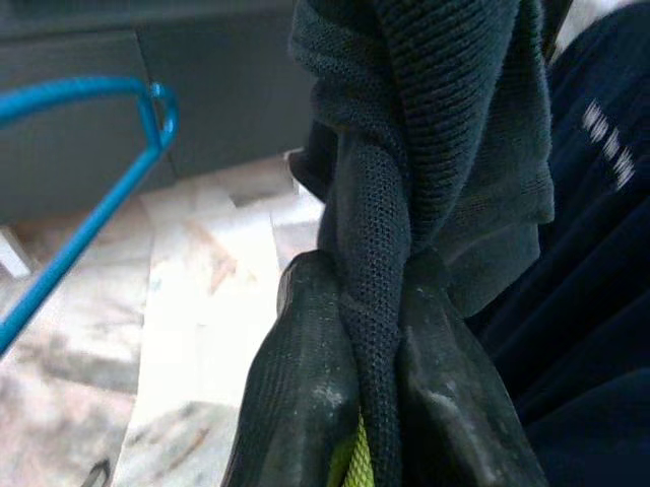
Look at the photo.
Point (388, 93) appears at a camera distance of 6.8 cm.
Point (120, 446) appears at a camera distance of 72.0 cm.
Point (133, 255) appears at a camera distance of 101.0 cm.
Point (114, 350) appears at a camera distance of 83.9 cm.
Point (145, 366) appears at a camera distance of 81.9 cm.
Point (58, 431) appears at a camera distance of 73.3 cm.
